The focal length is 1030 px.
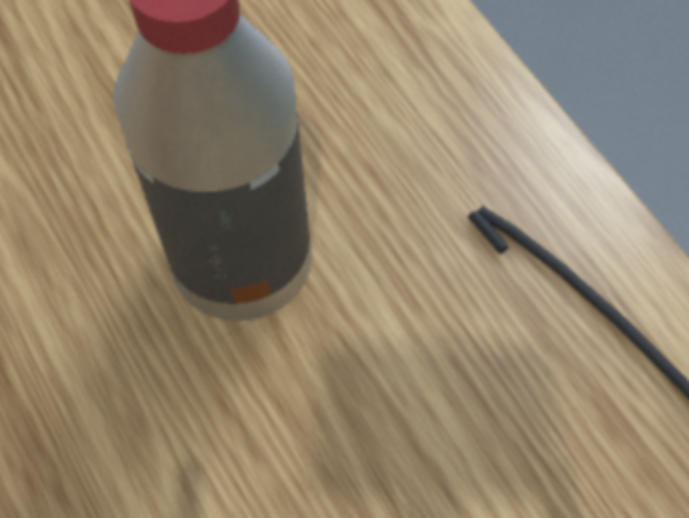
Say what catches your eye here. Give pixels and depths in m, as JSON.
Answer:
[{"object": "bottle", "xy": [214, 136], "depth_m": 0.315}]

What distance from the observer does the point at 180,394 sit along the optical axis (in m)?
0.40

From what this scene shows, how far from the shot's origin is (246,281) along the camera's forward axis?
386 millimetres

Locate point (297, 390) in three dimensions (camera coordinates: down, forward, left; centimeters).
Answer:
(5.0, 39.8, 1.8)

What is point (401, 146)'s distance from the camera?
0.45 m

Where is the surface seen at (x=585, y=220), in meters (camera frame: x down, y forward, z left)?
(-0.016, 0.433, -0.102)

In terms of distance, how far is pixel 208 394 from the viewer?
39.8 centimetres

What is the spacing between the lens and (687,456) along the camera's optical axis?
0.38 meters

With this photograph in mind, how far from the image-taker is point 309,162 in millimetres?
451

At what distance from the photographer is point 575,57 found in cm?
132.9

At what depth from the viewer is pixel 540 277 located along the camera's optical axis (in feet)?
1.38
